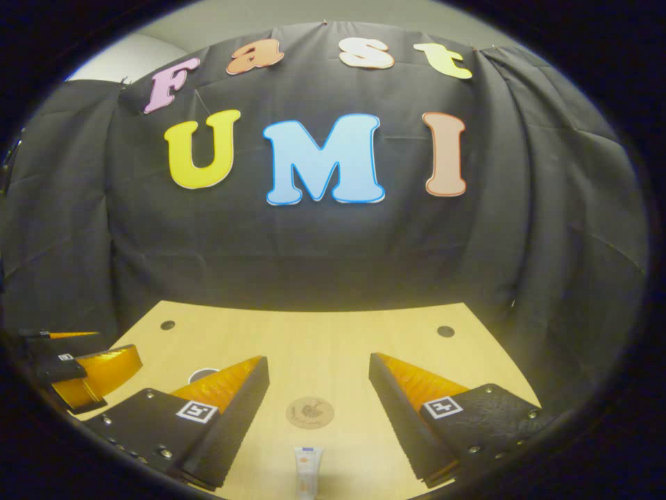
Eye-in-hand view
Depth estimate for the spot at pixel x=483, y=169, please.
From where the picture was taken, the spot at pixel x=483, y=169 is about 55.1 cm away.

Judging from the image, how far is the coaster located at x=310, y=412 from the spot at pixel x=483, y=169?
Measured in 3D, the distance from the coaster located at x=310, y=412 to the spot at pixel x=483, y=169 is 81.8 cm.

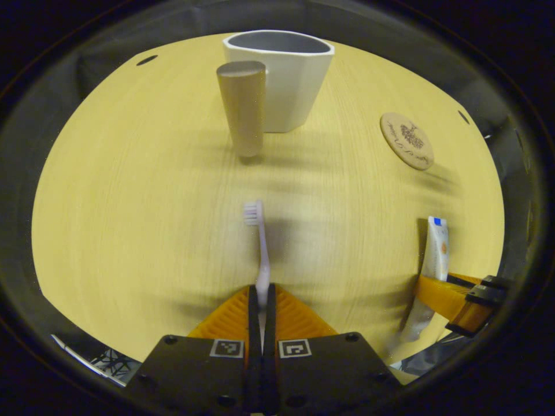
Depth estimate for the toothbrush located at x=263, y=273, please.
From where the picture was taken, the toothbrush located at x=263, y=273 is about 14.5 cm away.

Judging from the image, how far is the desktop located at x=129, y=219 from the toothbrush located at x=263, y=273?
Measured in 3D, the distance from the desktop located at x=129, y=219 to the toothbrush located at x=263, y=273 is 14.9 cm.

